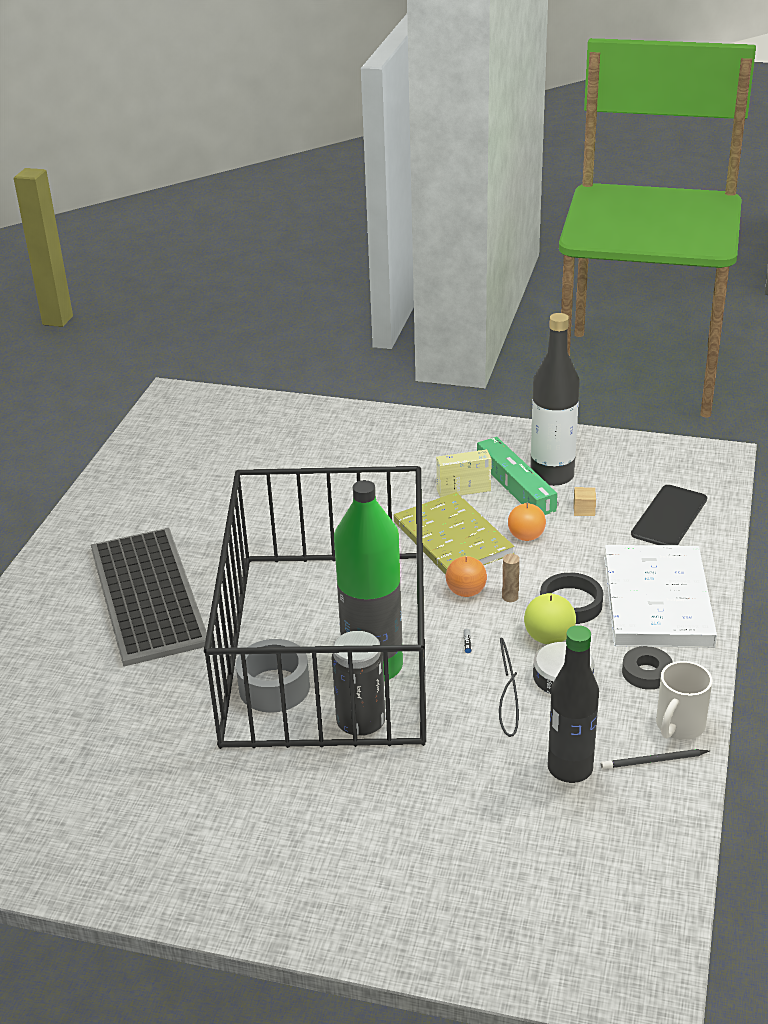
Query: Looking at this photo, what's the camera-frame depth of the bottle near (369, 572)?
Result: 1.86 meters.
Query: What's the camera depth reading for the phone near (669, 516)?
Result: 2.27 meters.
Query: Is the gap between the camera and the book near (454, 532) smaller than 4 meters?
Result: Yes.
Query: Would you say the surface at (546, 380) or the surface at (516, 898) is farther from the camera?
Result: The surface at (546, 380).
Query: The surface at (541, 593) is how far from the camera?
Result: 2.09 meters.
